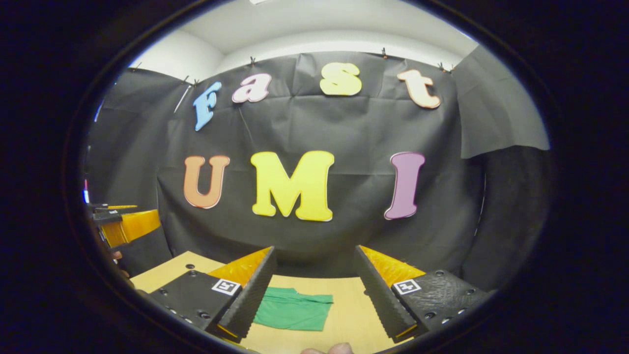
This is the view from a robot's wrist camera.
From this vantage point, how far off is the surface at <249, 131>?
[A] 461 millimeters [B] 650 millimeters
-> [B] 650 millimeters
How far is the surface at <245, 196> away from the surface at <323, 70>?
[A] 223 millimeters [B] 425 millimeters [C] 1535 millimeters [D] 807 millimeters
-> [D] 807 millimeters
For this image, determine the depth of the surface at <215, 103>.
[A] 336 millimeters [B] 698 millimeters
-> [B] 698 millimeters
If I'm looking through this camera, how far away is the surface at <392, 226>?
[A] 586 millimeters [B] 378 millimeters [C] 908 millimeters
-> [A] 586 millimeters
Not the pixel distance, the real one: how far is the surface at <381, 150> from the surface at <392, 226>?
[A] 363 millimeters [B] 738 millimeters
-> [A] 363 millimeters
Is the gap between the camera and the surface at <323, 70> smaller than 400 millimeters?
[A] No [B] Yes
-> [A] No
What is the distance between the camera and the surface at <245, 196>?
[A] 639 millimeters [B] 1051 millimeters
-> [A] 639 millimeters
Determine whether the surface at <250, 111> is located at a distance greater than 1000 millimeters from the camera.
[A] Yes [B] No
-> [B] No
